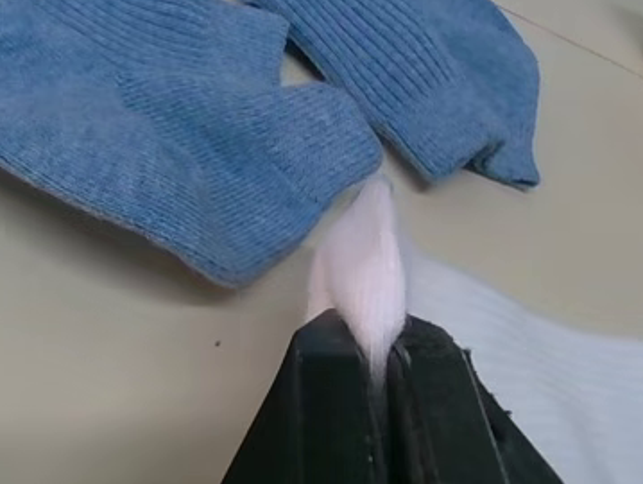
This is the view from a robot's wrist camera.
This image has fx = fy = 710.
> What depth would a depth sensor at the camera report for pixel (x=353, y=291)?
3.7 inches
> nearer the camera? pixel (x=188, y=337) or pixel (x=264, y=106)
pixel (x=188, y=337)
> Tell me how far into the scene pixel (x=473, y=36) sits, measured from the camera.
8.8 inches
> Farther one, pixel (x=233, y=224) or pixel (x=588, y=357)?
pixel (x=588, y=357)
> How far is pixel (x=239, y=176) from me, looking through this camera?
5.5 inches
